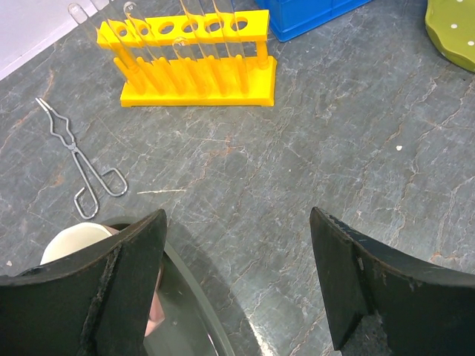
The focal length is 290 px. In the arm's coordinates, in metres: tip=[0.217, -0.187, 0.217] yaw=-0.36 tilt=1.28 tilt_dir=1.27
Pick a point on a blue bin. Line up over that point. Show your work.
Blue bin: at (294, 18)
Spot straight below the gripper: (272, 262)
Error right in the image ≈ 0.050 m
Error up in the image ≈ 0.331 m
Image right, in the arm's axes = (cos(yaw), sin(yaw)) = (cos(-0.36), sin(-0.36)) = (0.936, -0.352)
Image up, in the arm's axes = (-sin(yaw), cos(yaw)) = (0.352, 0.936)
Move = error right · image right + error up · image up = 0.050 · (0.936, -0.352) + 0.331 · (0.352, 0.936) = (0.163, 0.292) m
Target = tip + move = (0.217, -0.187) + (0.163, 0.292) = (0.380, 0.105) m
Distance to move = √(0.163² + 0.292²) = 0.334 m
Lined up already (within 0.02 m)? 0.334 ≥ 0.02, so no
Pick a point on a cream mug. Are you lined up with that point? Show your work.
Cream mug: at (82, 235)
Spot straight below the gripper: (272, 262)
Error right in the image ≈ -0.165 m
Error up in the image ≈ 0.015 m
Image right, in the arm's axes = (cos(yaw), sin(yaw)) = (cos(-0.36), sin(-0.36)) = (0.936, -0.352)
Image up, in the arm's axes = (-sin(yaw), cos(yaw)) = (0.352, 0.936)
Move = error right · image right + error up · image up = -0.165 · (0.936, -0.352) + 0.015 · (0.352, 0.936) = (-0.149, 0.072) m
Target = tip + move = (0.217, -0.187) + (-0.149, 0.072) = (0.068, -0.115) m
Distance to move = √((-0.149)² + 0.072²) = 0.165 m
Lined up (within 0.02 m)? 0.165 ≥ 0.02, so no
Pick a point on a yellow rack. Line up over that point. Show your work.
Yellow rack: at (162, 81)
Spot straight below the gripper: (272, 262)
Error right in the image ≈ -0.148 m
Error up in the image ≈ 0.256 m
Image right, in the arm's axes = (cos(yaw), sin(yaw)) = (cos(-0.36), sin(-0.36)) = (0.936, -0.352)
Image up, in the arm's axes = (-sin(yaw), cos(yaw)) = (0.352, 0.936)
Move = error right · image right + error up · image up = -0.148 · (0.936, -0.352) + 0.256 · (0.352, 0.936) = (-0.048, 0.292) m
Target = tip + move = (0.217, -0.187) + (-0.048, 0.292) = (0.169, 0.105) m
Distance to move = √((-0.048)² + 0.292²) = 0.296 m
Lined up already (within 0.02 m)? 0.296 ≥ 0.02, so no
